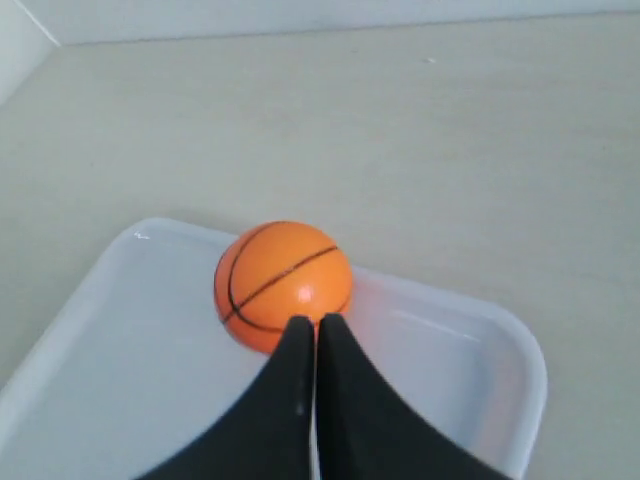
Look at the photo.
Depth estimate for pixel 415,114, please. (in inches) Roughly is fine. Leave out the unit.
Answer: 12
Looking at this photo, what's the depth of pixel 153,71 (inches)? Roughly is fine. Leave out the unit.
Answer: 19
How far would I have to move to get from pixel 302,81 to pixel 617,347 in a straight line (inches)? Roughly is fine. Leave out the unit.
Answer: 11
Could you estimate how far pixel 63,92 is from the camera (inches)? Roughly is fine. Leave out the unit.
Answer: 21
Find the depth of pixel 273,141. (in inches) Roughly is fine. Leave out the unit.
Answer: 13
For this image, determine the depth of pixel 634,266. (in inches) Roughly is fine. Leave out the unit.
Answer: 8
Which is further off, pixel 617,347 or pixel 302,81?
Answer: pixel 302,81
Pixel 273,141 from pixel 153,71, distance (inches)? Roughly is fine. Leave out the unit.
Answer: 8
